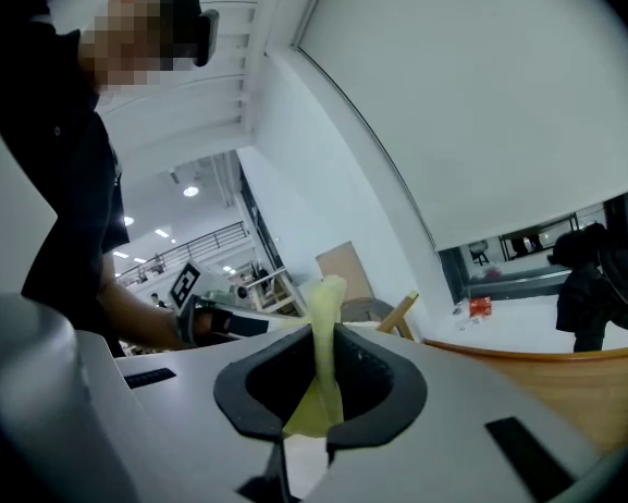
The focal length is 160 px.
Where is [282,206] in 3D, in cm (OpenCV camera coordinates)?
(-35.0, -49.5, 176.2)

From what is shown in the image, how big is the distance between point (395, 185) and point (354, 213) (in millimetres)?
254

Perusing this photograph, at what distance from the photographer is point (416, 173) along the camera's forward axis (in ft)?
2.101

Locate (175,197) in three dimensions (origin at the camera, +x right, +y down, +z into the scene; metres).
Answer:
(-4.722, -1.775, 4.566)

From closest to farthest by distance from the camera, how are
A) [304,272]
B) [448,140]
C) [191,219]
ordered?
[448,140]
[304,272]
[191,219]

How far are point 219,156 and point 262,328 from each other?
5615 millimetres

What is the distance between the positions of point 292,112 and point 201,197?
610.0 cm

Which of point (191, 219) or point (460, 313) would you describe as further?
point (191, 219)

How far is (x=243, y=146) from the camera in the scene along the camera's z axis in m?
1.746

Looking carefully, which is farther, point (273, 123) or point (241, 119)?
point (241, 119)

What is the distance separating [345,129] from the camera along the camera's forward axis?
688mm

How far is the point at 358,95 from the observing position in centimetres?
66.9

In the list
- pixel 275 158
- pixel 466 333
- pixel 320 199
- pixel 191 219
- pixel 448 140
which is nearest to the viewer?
pixel 448 140

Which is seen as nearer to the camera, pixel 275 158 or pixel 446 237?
pixel 446 237

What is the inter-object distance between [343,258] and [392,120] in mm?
858

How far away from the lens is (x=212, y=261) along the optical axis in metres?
5.978

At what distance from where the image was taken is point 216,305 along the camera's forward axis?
19.3 centimetres

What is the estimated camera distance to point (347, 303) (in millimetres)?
975

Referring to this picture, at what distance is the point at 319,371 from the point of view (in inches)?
3.81

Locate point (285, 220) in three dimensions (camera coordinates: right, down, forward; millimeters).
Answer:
(-326, -355, 1860)

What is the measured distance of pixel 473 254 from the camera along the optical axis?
1051 mm

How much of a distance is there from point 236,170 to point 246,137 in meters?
3.846

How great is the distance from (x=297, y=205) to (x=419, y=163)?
1.029 meters
